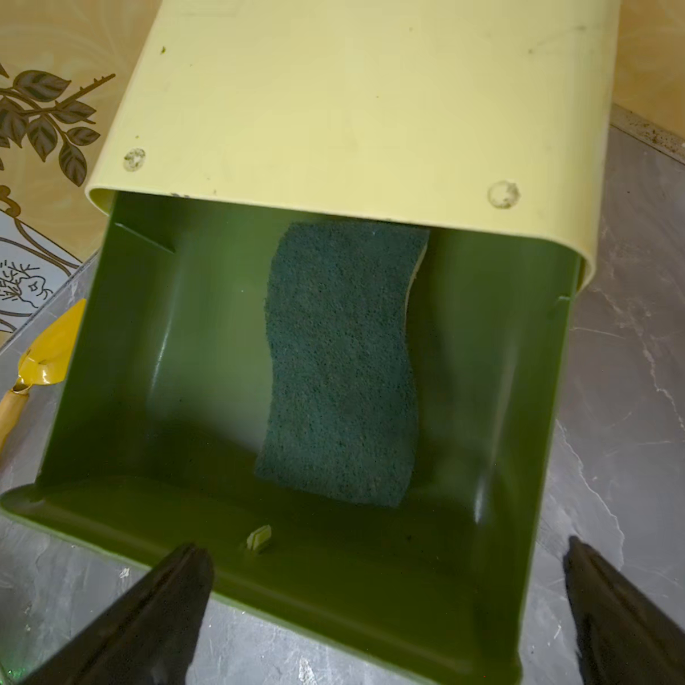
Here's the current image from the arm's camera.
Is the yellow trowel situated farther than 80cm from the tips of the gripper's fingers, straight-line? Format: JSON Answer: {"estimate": false}
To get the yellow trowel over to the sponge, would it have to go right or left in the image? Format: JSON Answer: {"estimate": "right"}
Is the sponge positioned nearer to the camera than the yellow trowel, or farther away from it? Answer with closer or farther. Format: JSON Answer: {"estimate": "closer"}
